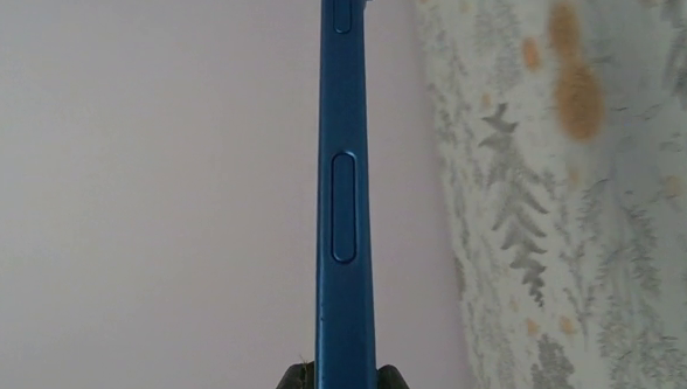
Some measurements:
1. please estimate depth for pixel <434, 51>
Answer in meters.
0.503 m
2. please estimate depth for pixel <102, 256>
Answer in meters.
0.518 m
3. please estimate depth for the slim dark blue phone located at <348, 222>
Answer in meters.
0.079 m
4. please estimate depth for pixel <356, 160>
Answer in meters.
0.083 m
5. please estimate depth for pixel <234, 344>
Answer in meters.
0.550 m
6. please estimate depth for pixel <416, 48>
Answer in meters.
0.541 m
